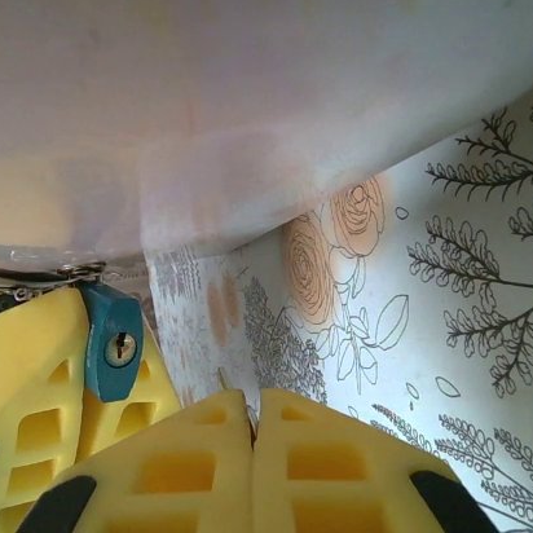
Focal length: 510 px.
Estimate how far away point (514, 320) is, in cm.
8.3
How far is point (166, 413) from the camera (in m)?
0.138
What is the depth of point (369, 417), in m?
0.134
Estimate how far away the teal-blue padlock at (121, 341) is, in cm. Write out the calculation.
Actual size ~ 1.3 cm
Endpoints: (89, 343), (143, 340)
Size in the image = sqrt((143 - 89)**2 + (343 - 340)**2) = 54 px
Distance = focal length * actual size / size in the image = 510 * 1.3 / 54 = 12.3 cm
